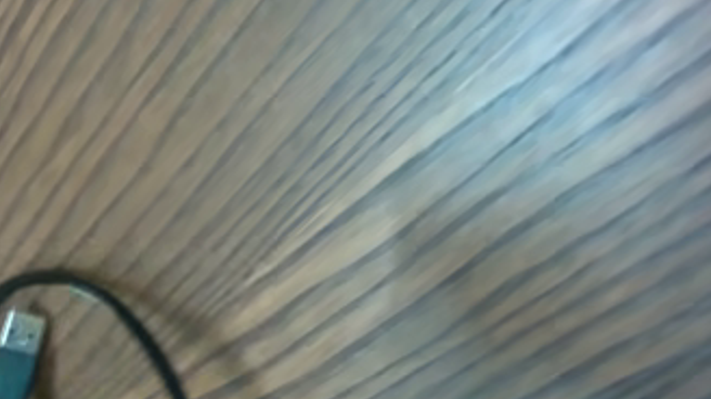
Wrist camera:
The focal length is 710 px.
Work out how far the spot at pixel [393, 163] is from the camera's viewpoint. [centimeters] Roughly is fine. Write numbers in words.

seventeen centimetres

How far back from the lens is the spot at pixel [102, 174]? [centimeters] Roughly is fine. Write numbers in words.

twenty-one centimetres

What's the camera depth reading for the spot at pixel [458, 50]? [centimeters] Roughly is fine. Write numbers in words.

seventeen centimetres

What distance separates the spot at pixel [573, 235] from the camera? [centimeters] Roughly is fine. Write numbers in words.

sixteen centimetres

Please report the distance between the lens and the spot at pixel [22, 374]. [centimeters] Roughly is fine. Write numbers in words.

twenty-three centimetres

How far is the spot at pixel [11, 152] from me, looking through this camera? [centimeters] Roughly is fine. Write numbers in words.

twenty-two centimetres

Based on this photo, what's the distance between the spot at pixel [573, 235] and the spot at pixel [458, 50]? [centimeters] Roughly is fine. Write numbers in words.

five centimetres

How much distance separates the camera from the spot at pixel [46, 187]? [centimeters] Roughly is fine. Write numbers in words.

twenty-two centimetres

